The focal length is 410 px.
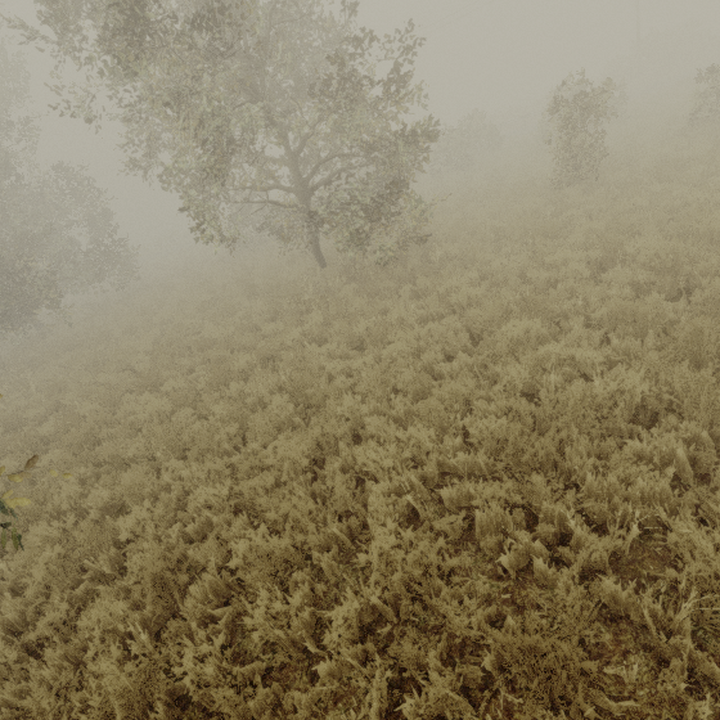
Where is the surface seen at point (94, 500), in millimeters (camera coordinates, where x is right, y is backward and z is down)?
(-4075, -6253, 2156)

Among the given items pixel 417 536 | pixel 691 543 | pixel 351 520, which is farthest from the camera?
pixel 351 520

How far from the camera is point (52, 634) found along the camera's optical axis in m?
4.48

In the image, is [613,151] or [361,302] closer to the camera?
[361,302]

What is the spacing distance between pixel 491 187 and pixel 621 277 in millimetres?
9319

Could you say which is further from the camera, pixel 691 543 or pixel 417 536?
pixel 417 536

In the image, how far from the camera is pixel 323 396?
6603 millimetres

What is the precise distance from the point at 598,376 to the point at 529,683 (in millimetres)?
3520

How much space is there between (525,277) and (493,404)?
4.80 metres

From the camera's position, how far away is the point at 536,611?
3.26 metres

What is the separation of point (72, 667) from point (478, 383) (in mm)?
5772

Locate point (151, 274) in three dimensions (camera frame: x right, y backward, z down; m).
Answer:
(-14.98, -29.07, -6.12)

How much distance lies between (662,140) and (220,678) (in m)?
18.8

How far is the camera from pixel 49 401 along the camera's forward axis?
10.5 m

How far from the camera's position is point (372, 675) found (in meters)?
3.38

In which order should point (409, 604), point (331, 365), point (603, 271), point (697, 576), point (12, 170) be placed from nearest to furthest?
point (697, 576)
point (409, 604)
point (331, 365)
point (603, 271)
point (12, 170)

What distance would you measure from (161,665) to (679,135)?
18.8 meters

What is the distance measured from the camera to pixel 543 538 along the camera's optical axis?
12.4 ft

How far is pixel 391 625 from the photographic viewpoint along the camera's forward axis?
367cm

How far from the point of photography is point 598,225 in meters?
8.80

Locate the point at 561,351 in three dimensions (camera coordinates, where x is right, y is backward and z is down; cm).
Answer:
(277, -574, -12)

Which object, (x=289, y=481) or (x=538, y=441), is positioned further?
(x=289, y=481)
